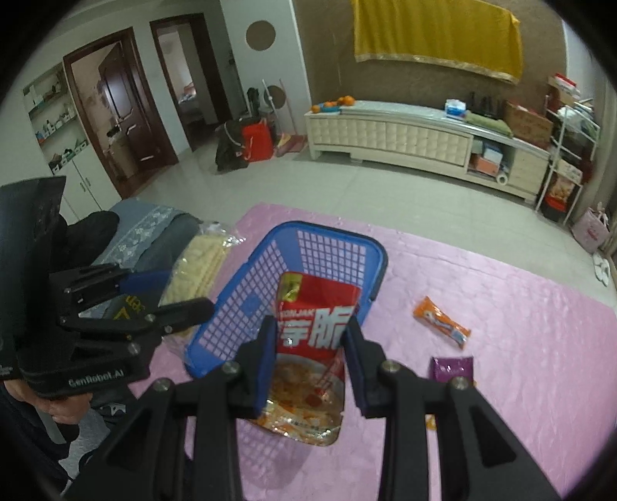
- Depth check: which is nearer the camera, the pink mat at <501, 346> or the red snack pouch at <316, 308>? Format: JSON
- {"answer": "red snack pouch"}
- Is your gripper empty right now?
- No, it's holding a packet.
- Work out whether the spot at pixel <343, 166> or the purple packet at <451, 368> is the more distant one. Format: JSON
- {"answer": "spot at pixel <343, 166>"}
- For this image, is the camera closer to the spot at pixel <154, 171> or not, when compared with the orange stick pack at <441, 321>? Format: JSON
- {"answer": false}
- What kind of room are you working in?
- A living room
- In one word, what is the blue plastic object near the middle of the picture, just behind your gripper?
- Basket
